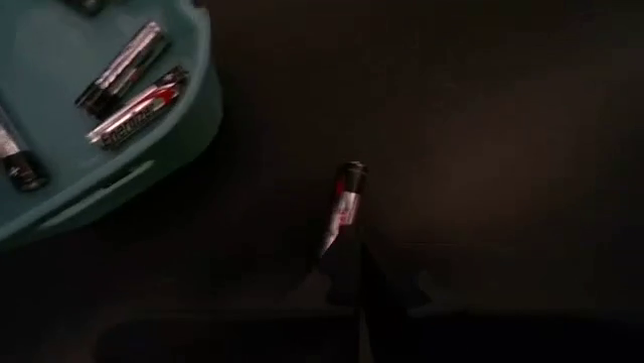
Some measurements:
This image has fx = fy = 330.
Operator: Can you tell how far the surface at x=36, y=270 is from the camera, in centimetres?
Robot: 12.7 centimetres
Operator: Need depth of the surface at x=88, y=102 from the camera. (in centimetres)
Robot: 12.5 centimetres
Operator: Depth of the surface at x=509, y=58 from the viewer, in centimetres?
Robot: 14.9 centimetres
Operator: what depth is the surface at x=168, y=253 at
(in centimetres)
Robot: 13.2 centimetres
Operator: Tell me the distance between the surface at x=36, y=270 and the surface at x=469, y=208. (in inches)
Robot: 7.1 inches
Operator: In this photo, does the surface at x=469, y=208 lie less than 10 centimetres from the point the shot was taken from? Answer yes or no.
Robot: no
